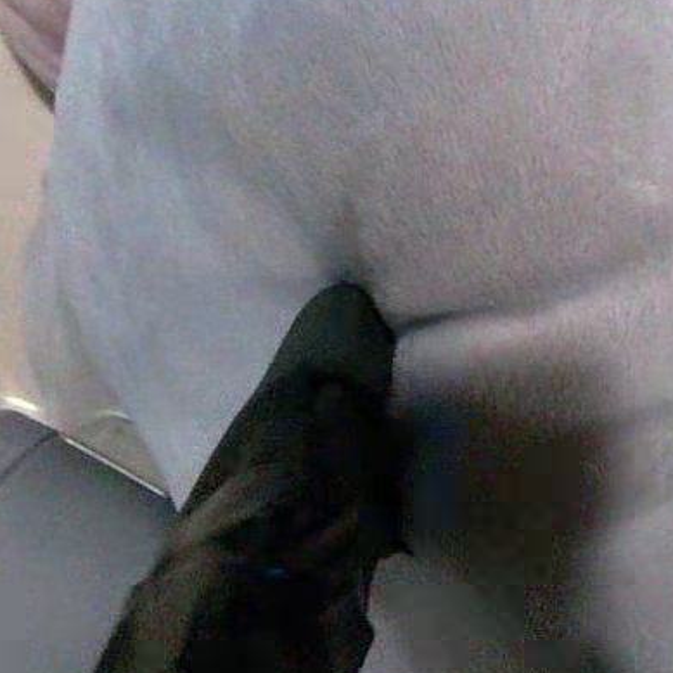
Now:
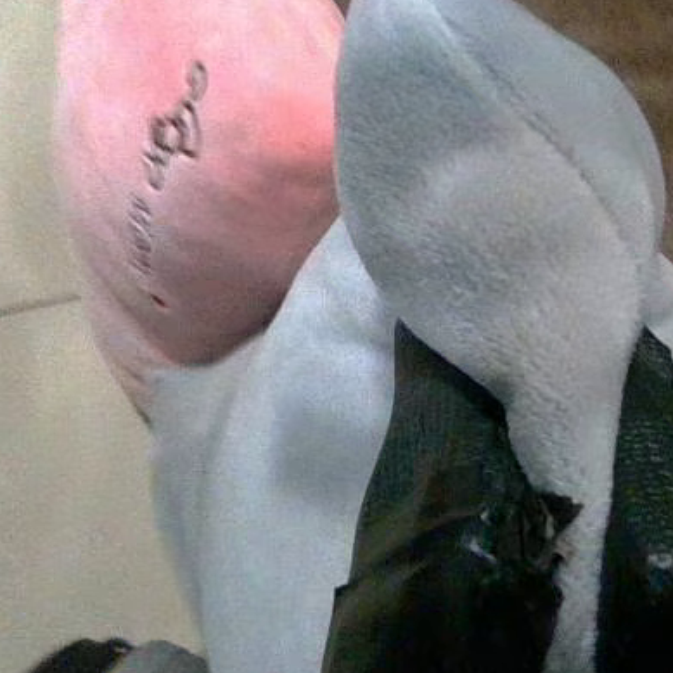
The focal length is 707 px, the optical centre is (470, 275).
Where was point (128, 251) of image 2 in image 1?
out of view
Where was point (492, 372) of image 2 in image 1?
moved
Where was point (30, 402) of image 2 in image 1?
out of view
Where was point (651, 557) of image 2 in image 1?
on the gripper
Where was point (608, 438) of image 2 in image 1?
moved
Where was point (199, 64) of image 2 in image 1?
out of view
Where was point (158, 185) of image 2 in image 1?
out of view
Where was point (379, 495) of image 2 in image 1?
on the gripper
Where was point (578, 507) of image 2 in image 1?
moved
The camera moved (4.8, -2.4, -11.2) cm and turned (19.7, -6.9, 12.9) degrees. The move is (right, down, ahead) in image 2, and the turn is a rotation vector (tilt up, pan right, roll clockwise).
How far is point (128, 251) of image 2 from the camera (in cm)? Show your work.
In image 1: out of view, so can't triangulate
Depth by eye ≈ 33.7 cm
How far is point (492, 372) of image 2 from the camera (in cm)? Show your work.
In image 1: it moved, so can't triangulate
Depth by eye ≈ 6.2 cm
